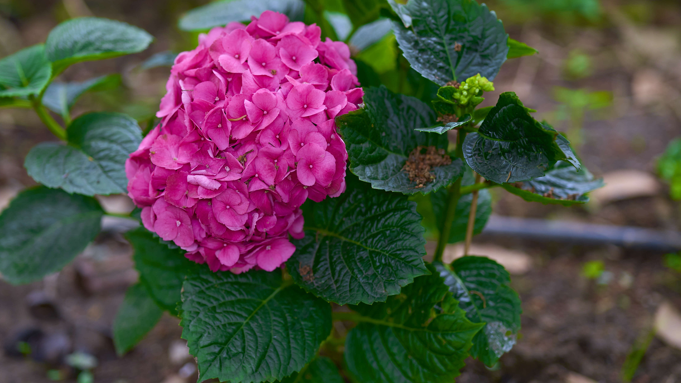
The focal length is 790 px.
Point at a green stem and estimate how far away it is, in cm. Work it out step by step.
Pixel: (451, 206)
Endpoints: (439, 260), (464, 131)
Size in pixels = sqrt((464 - 439)^2 + (260 - 131)^2) = 131 px
Real size ≈ 8.8 cm
Distance = focal length * real size / size in pixels = 790 * 8.8 / 131 = 53.1 cm
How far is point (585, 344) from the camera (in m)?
0.689
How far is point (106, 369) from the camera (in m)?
0.716
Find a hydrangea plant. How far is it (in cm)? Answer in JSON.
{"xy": [293, 188], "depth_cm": 47.6}
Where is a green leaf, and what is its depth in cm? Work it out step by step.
Pixel: (250, 325)
Endpoints: (182, 317), (328, 334)
Size in pixels = sqrt((328 - 182)^2 + (334 - 317)^2) = 147 px
Real size ≈ 9.1 cm
Distance = focal length * real size / size in pixels = 790 * 9.1 / 147 = 48.9 cm
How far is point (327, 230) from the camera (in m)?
0.514
